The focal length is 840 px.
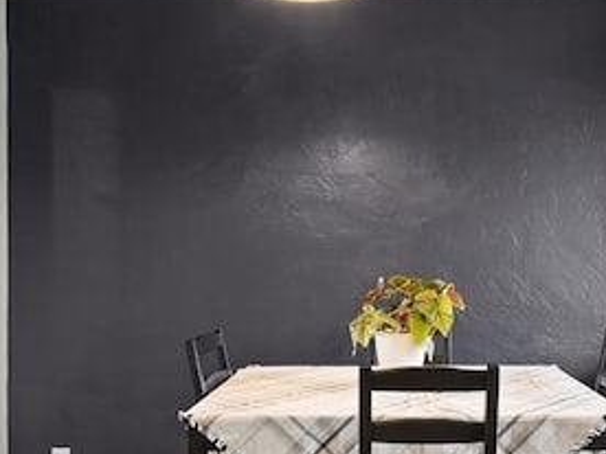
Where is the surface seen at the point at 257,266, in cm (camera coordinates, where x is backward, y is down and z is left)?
(-429, 20, 22)

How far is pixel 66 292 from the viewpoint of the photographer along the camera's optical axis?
14.4ft

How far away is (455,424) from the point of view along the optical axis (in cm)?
219

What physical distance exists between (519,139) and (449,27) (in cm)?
67

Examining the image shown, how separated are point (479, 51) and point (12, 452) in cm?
313

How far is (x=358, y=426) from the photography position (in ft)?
7.50

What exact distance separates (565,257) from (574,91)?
2.79 feet

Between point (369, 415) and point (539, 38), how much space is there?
104 inches

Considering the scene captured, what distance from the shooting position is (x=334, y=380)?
3.08 meters

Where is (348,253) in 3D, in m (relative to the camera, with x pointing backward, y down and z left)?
(-4.25, 0.13, -0.24)

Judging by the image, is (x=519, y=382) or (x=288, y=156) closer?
(x=519, y=382)

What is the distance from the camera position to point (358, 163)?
4.24 metres

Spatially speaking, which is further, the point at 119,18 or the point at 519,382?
the point at 119,18

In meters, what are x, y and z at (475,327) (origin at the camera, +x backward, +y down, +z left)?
(-4.16, 0.51, -0.87)

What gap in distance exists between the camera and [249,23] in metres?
4.31

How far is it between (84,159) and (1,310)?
862mm

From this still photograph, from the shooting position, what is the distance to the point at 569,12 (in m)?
4.15

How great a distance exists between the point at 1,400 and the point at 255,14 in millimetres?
2320

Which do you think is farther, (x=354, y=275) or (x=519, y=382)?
(x=354, y=275)

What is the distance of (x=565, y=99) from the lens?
414cm

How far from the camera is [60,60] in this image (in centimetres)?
440
